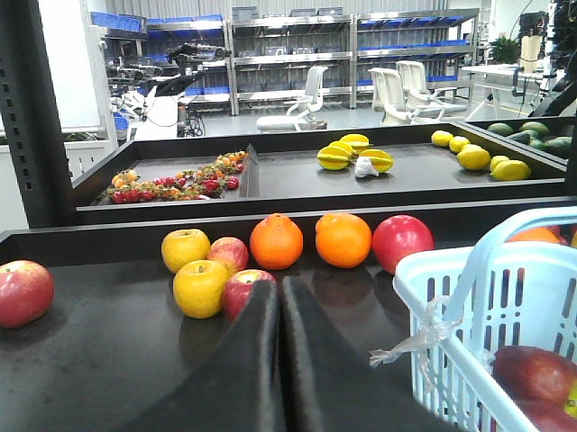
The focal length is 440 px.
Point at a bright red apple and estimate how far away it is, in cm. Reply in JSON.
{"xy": [27, 283], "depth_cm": 60.6}
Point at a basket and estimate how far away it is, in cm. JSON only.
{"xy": [521, 301], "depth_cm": 48.1}
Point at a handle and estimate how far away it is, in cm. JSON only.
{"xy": [478, 265], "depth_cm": 30.6}
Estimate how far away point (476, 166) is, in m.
1.236
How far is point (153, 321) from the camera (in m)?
0.625
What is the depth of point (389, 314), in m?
0.621
